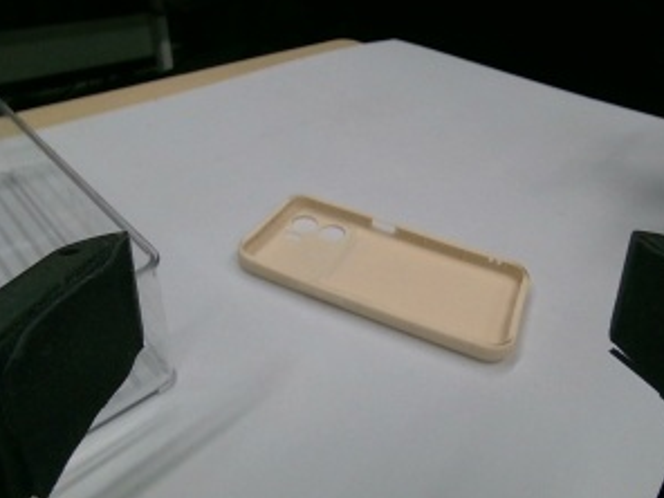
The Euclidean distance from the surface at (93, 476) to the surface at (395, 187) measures 27.8 centimetres.
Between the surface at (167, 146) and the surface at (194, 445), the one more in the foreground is the surface at (194, 445).
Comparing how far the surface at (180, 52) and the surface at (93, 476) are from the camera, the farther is the surface at (180, 52).
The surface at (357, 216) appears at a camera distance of 33.8 centimetres.
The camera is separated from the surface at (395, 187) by 38.6 centimetres.
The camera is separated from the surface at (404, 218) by 35.1 centimetres.
